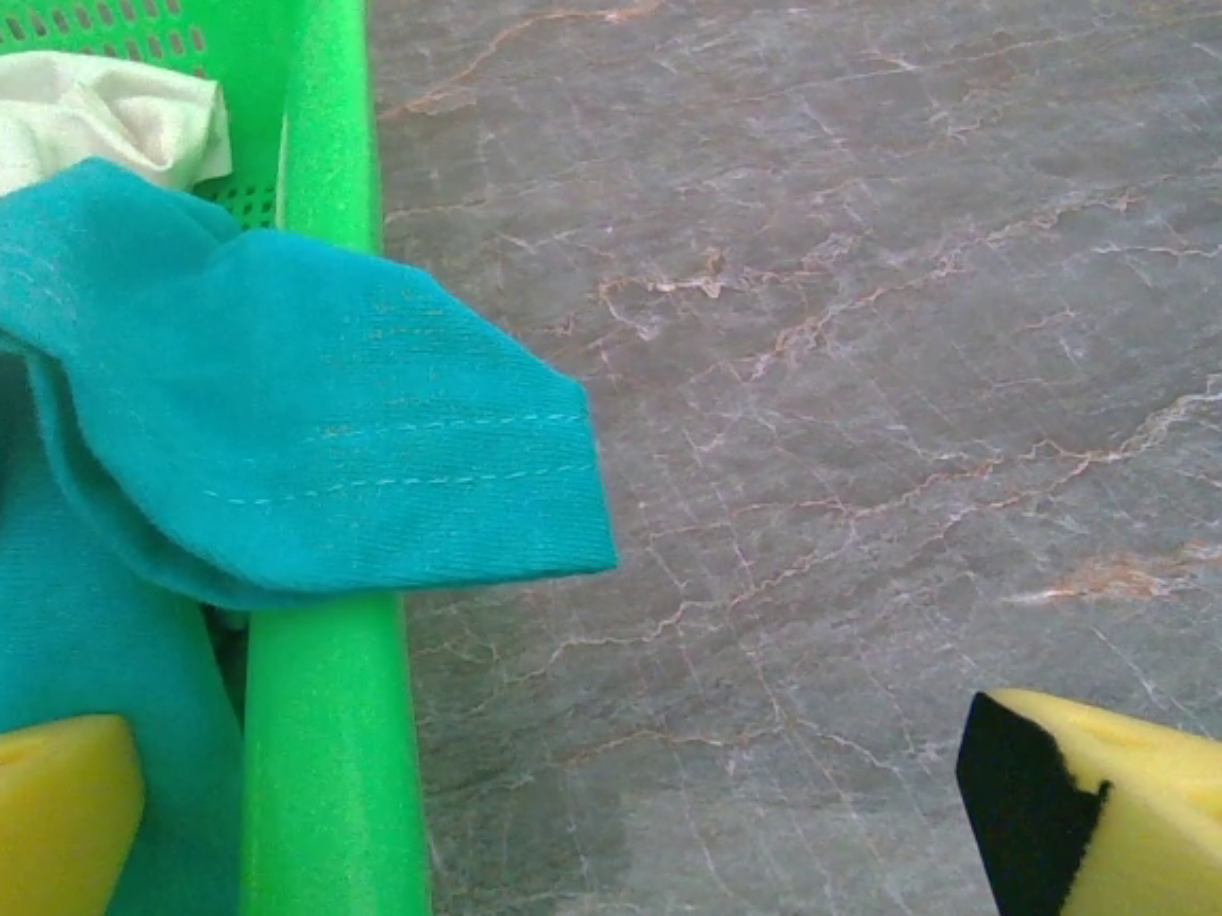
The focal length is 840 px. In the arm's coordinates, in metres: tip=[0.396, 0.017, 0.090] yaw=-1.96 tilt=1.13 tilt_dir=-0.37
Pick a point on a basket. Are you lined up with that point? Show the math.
Basket: at (251, 1)
Going straight down, the gripper lands at: (577, 878)
Error right in the image ≈ -0.086 m
Error up in the image ≈ 0.221 m
Image right, in the arm's axes = (cos(yaw), sin(yaw)) = (cos(-1.96), sin(-1.96)) = (-0.379, -0.925)
Image up, in the arm's axes = (-sin(yaw), cos(yaw)) = (0.925, -0.379)
Move = error right × image right + error up × image up = -0.086 × (-0.379, -0.925) + 0.221 × (0.925, -0.379) = (0.237, -0.004) m
New position = tip + move = (0.396, 0.017) + (0.237, -0.004) = (0.633, 0.013) m
Distance to move = √(0.237² + (-0.004)²) = 0.237 m
Lined up (within 0.02 m)? 0.237 ≥ 0.02, so no
